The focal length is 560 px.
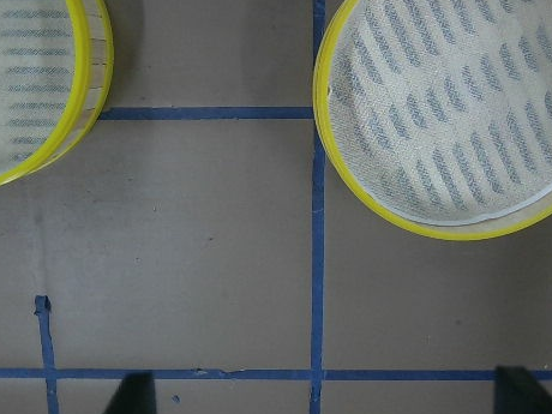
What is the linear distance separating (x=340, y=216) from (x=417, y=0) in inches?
7.28

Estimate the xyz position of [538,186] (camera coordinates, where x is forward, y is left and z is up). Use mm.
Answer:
(441, -208, 16)

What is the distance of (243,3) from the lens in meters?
0.440

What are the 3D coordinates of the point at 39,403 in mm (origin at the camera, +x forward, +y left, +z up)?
(533, 222, -184)

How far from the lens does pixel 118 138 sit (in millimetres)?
469

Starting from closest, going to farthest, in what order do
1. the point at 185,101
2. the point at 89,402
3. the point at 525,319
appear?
the point at 185,101 < the point at 525,319 < the point at 89,402

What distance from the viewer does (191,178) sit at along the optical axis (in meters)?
0.476

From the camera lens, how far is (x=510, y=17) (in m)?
0.416

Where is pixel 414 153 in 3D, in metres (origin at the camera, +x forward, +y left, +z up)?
(0.443, -0.111, 0.043)

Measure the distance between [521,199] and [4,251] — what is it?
0.441 m

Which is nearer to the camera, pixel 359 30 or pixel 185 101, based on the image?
pixel 359 30

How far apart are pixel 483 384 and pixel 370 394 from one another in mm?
103

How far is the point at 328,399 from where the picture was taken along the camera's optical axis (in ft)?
1.715

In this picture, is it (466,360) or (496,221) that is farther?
(466,360)

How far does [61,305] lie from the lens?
50.8cm

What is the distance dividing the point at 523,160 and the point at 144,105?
1.019 feet

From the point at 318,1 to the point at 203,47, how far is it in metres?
0.100

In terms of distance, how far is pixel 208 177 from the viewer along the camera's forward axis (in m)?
0.475

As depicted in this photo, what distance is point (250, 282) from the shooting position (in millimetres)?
498

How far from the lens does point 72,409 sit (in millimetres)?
533

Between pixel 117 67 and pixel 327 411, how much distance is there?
0.358m

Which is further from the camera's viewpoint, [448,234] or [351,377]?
[351,377]

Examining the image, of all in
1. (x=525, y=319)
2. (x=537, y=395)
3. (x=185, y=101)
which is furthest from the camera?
(x=525, y=319)
